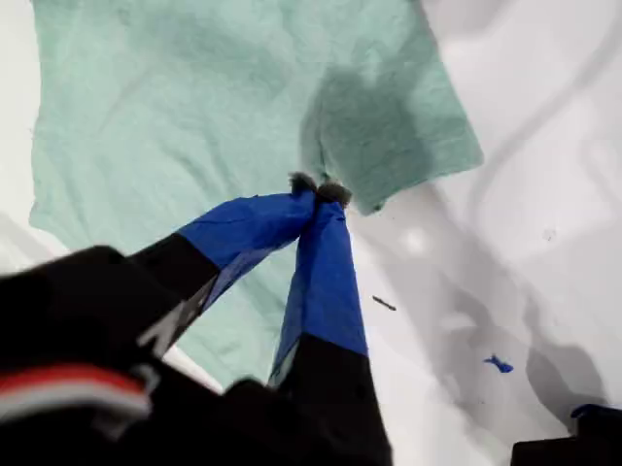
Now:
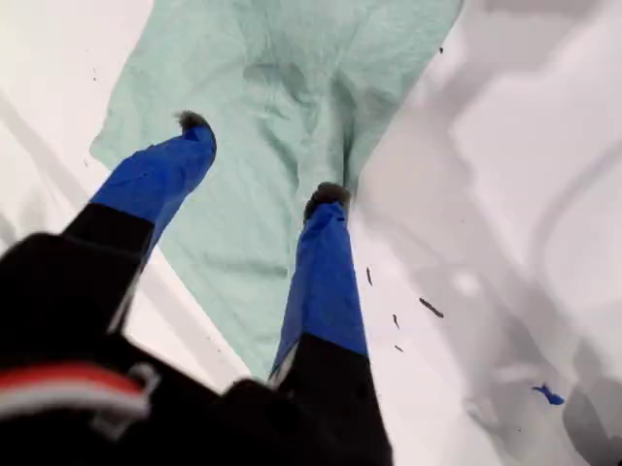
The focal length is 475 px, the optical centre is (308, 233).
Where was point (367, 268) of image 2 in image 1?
hidden
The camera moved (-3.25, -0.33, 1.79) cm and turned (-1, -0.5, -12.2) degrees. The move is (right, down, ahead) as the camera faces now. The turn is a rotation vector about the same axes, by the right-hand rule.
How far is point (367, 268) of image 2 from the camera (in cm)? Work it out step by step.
Same point in image 1: hidden, so can't triangulate
Depth by eye ≈ 29.3 cm
